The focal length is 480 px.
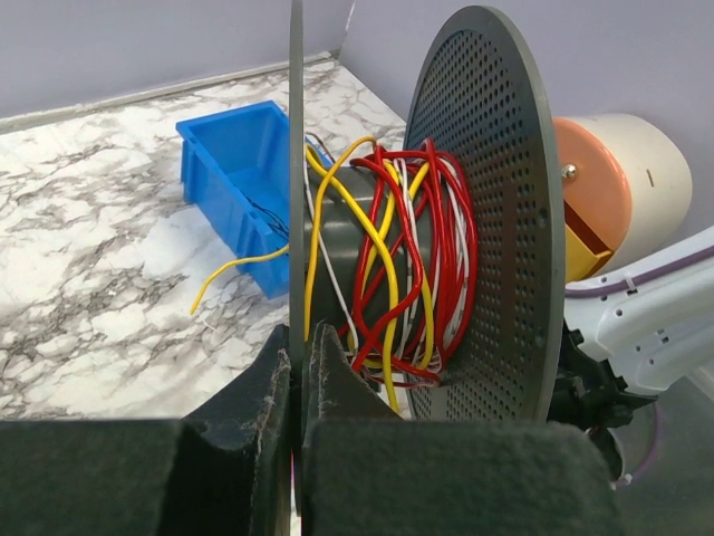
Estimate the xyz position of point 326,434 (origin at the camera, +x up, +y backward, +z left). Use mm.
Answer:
(-12, -33, 2)

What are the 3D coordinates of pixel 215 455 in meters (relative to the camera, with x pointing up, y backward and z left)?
(-0.016, -0.041, 0.012)

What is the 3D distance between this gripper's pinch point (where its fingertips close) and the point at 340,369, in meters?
0.047

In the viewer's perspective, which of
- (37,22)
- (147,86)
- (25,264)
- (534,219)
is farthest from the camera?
(147,86)

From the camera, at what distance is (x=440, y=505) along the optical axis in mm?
31

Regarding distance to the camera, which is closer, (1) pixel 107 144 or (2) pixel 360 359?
(2) pixel 360 359

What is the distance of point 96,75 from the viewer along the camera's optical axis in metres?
0.713

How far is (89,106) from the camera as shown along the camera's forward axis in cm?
71.6

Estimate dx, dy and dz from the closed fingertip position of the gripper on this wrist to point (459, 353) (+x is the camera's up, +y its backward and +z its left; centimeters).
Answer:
(-0.8, -1.7, -5.0)

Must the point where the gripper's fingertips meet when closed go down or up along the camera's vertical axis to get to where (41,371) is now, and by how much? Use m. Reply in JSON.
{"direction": "down", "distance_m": 0.086}

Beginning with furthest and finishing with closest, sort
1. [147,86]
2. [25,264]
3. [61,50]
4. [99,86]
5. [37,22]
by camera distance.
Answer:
[147,86] → [99,86] → [61,50] → [37,22] → [25,264]

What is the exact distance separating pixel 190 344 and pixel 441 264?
461mm

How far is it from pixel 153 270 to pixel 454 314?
516 millimetres

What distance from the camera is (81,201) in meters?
0.614

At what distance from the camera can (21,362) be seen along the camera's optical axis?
0.476 metres

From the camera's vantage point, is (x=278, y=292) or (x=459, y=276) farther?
(x=278, y=292)

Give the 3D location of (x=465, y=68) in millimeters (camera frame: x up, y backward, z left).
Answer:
(68, -168, -37)

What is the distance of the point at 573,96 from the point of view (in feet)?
2.557

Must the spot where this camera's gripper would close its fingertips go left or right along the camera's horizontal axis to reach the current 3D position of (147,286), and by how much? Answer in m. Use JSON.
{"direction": "left", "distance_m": 0.240}

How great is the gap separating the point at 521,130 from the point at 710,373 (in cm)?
88.3

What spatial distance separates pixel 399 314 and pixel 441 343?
17 millimetres

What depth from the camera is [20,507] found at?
29mm

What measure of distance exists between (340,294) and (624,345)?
373mm

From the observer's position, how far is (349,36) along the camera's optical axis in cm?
103.8

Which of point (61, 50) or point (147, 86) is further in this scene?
point (147, 86)

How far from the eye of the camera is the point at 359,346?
0.549 feet

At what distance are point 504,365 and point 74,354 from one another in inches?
19.83
